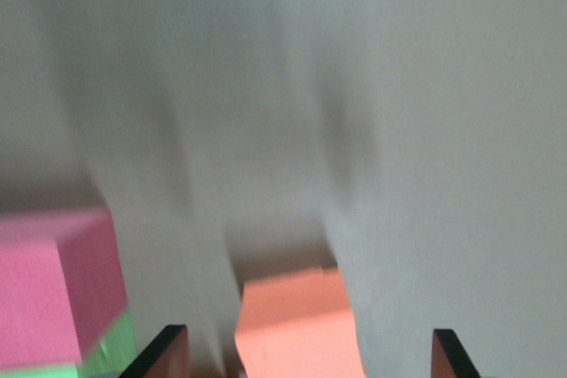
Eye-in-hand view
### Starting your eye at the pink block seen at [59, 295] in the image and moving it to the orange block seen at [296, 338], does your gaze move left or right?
right

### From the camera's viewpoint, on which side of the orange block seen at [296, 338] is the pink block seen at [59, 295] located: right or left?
left

